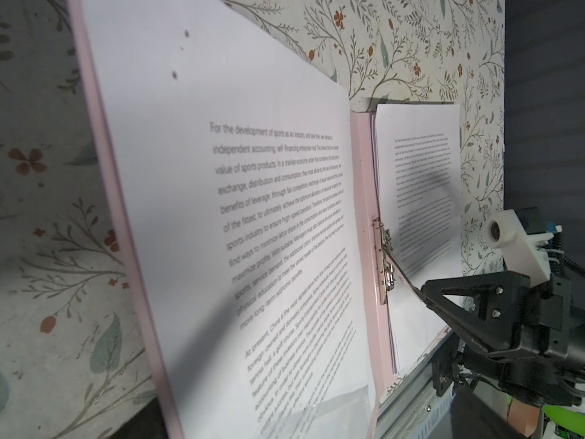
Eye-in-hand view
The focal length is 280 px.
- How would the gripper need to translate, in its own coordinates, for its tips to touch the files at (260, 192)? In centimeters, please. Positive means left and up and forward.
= [2.3, 5.1, 6.6]
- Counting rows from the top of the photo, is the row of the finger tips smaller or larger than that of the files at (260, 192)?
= larger
